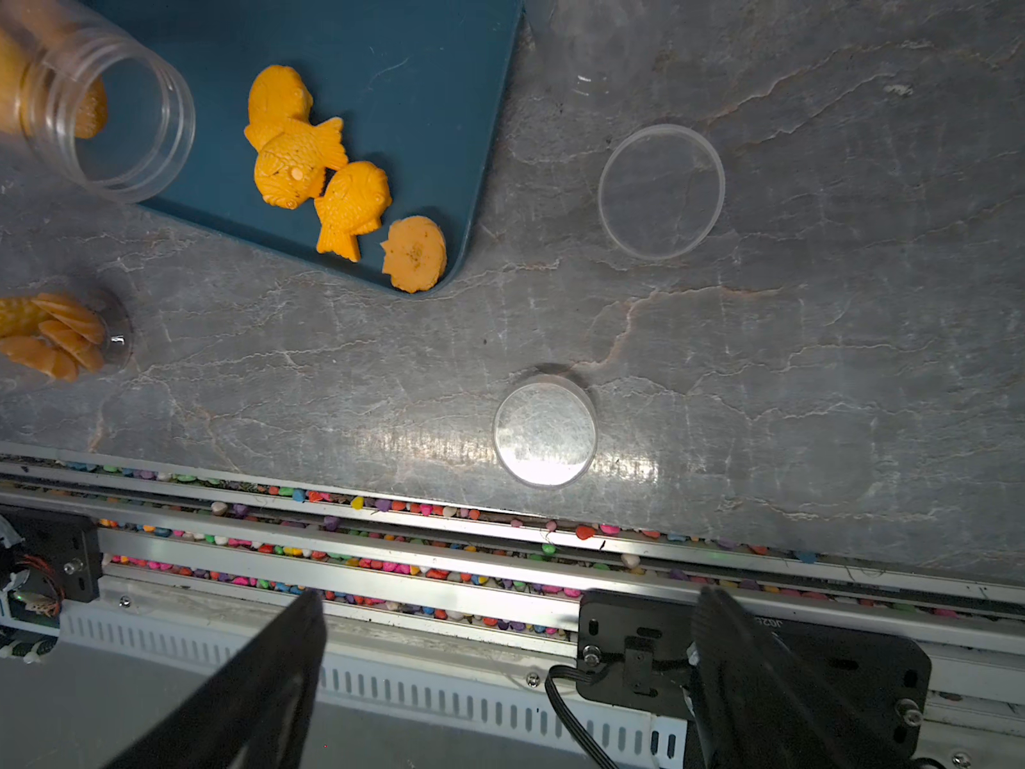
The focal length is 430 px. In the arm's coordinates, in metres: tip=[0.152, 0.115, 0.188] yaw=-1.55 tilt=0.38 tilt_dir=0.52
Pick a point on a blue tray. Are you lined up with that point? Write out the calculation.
Blue tray: pixel (410, 66)
Going straight down, the gripper lands at: (566, 420)
Error right in the picture ~ -0.096 m
Error up in the picture ~ 0.197 m
Picture right, in the arm's axes = (cos(yaw), sin(yaw)) = (cos(-1.55), sin(-1.55)) = (0.021, -1.000)
Picture up, in the arm's axes = (-sin(yaw), cos(yaw)) = (1.000, 0.021)
Move = error right * picture right + error up * picture up = -0.096 * (0.021, -1.000) + 0.197 * (1.000, 0.021) = (0.195, 0.100) m
New position = tip + move = (0.152, 0.115) + (0.195, 0.100) = (0.347, 0.215) m
Distance to move = sqrt(0.195**2 + 0.100**2) = 0.219 m
Lined up (within 0.02 m)? 0.219 >= 0.02, so no
